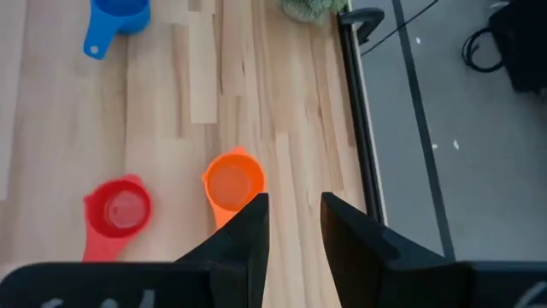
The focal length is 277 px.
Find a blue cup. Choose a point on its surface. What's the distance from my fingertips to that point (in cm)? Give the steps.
Where the fingertips would meet: pixel (297, 202), depth: about 10.9 cm
Blue cup: pixel (119, 16), depth: about 43.0 cm
Ahead = object depth - fingertip depth = 43.0 - 10.9 = 32.1 cm
Right of the fingertips: about -24.9 cm
Down from the fingertips: about -23.9 cm
Straight-line distance = sqrt(ahead^2 + right^2 + down^2) = sqrt(32.1^2 + (-24.9)^2 + (-23.9)^2) = 47.1 cm
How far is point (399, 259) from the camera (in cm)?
5.8
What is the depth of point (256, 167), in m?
0.410
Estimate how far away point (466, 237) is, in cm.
162.2
